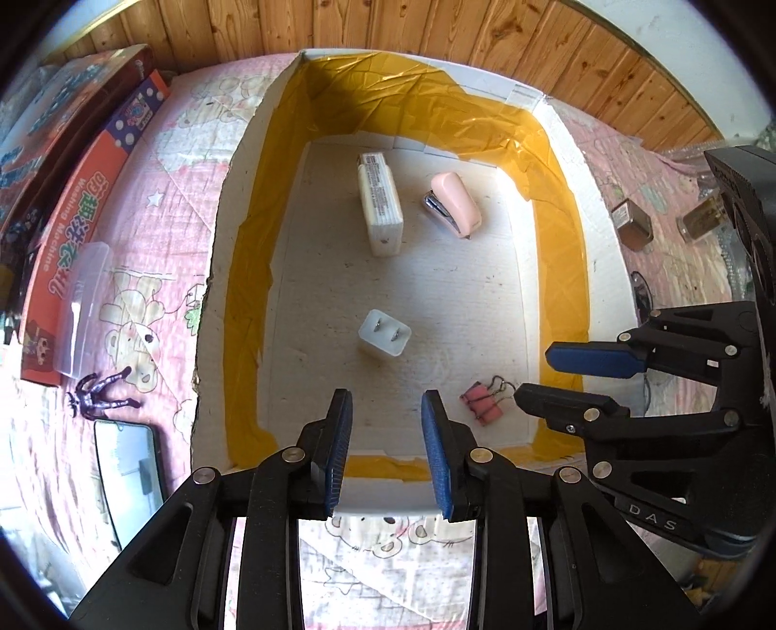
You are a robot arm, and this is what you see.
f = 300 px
Determine the physical width of the white plug adapter at [384, 333]. [millimeters] Leave out the unit.
31
What depth would a depth sensor at the camera report for the pink stapler at [454, 204]? [millimeters] Leave out the unit.
238
Looking at this photo, what's the depth of the white rectangular packet at [379, 210]? [millimeters] Leave out the unit.
202
Work out whether the white cardboard box at [222, 270] or the white plug adapter at [384, 333] is the more distant one.
white plug adapter
